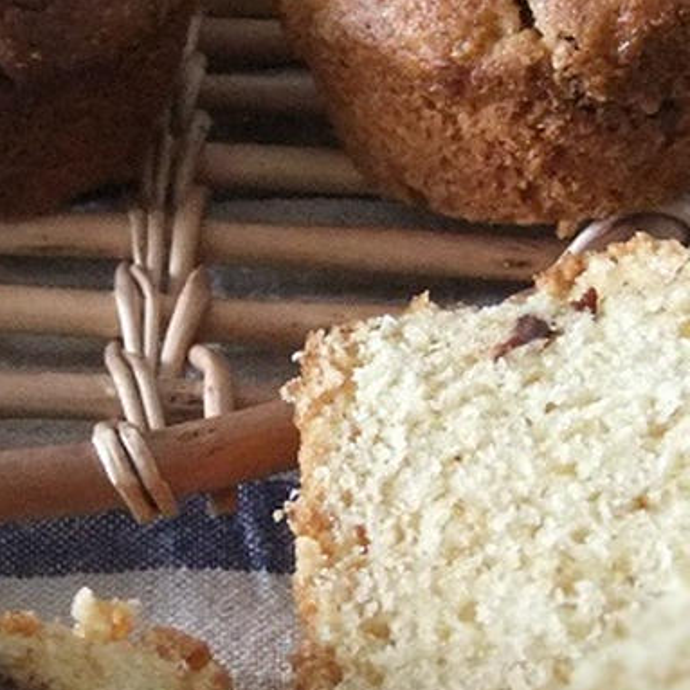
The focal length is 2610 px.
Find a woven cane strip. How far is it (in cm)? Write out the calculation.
Pixel: (141, 303)
Opposite edges: (141, 516), (199, 18)
Size in the image = √((199 - 141)² + (516 - 18)²) = 501 px
Real size ≈ 7.0 cm
Distance = focal length × real size / size in the image = 2610 × 7.0 / 501 = 36.5 cm
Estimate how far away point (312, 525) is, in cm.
31.7
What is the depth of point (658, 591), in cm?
30.3
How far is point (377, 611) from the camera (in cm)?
31.0
